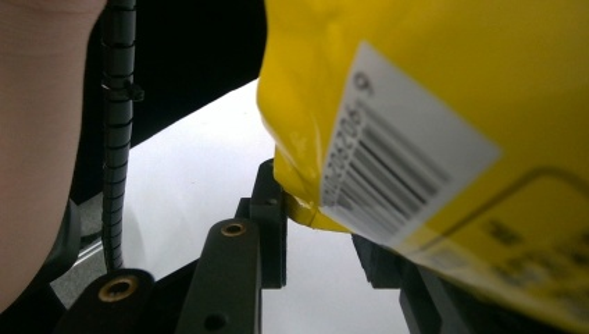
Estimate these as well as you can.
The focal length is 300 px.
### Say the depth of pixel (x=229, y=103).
around 37.1 centimetres

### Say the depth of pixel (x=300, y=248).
around 23.4 centimetres

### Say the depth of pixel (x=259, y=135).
around 32.4 centimetres

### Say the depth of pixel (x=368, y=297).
around 20.0 centimetres

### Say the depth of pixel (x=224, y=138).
around 33.3 centimetres

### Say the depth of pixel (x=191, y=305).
around 5.3 centimetres

